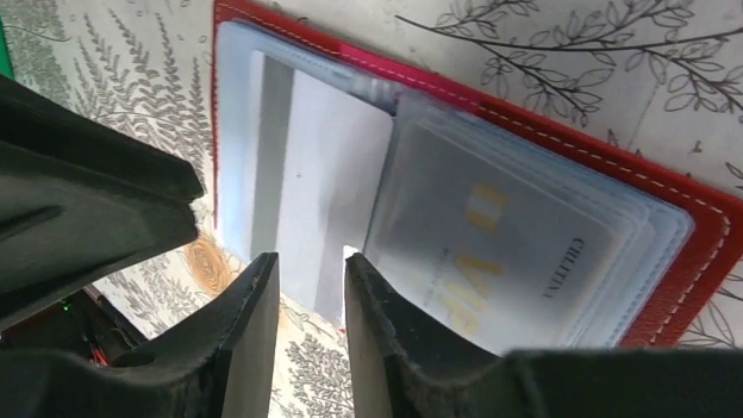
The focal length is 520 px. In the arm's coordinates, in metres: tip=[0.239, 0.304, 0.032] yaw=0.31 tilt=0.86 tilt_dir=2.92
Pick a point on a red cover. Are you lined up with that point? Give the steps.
Red cover: pixel (726, 223)
Spot straight below the gripper: (354, 238)
Offset right in the image: about 0.084 m
Offset up in the image: about 0.037 m
Image right, in the arm's axes = (cos(yaw), sin(yaw)) = (cos(0.31), sin(0.31)) = (0.952, 0.305)
Image up, in the arm's axes = (-sin(yaw), cos(yaw)) = (-0.305, 0.952)
Move = offset right * image right + offset up * image up = 0.084 * (0.952, 0.305) + 0.037 * (-0.305, 0.952) = (0.069, 0.061) m
New position = tip + move = (0.239, 0.304) + (0.069, 0.061) = (0.308, 0.365) m
Length of the move = sqrt(0.069^2 + 0.061^2) = 0.092 m
Lined up (within 0.02 m)? 0.092 >= 0.02, so no
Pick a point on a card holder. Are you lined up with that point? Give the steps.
Card holder: pixel (647, 316)
Spot straight below the gripper: (354, 238)
Offset right in the image: about 0.079 m
Offset up in the image: about 0.013 m, ignoring height (the point only appears below the landing spot because of the viewpoint)
Image right, in the arm's axes = (cos(yaw), sin(yaw)) = (cos(0.31), sin(0.31)) = (0.952, 0.305)
Image up, in the arm's axes = (-sin(yaw), cos(yaw)) = (-0.305, 0.952)
Move = offset right * image right + offset up * image up = 0.079 * (0.952, 0.305) + 0.013 * (-0.305, 0.952) = (0.071, 0.036) m
New position = tip + move = (0.239, 0.304) + (0.071, 0.036) = (0.310, 0.340) m
Length of the move = sqrt(0.071^2 + 0.036^2) = 0.080 m
Lined up (within 0.02 m)? 0.080 >= 0.02, so no
